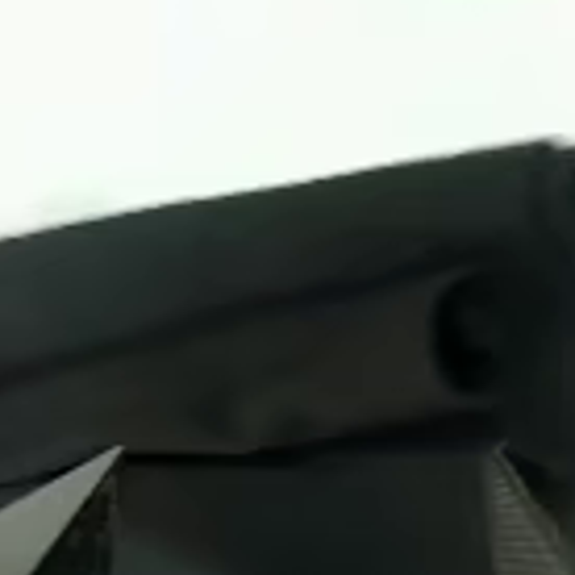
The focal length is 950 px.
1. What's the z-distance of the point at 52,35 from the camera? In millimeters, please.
303
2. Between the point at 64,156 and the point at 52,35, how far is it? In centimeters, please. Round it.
4
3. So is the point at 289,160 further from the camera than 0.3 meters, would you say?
nope
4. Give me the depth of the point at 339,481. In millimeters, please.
233
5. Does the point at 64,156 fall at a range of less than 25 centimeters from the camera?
nope
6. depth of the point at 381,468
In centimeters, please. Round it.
23
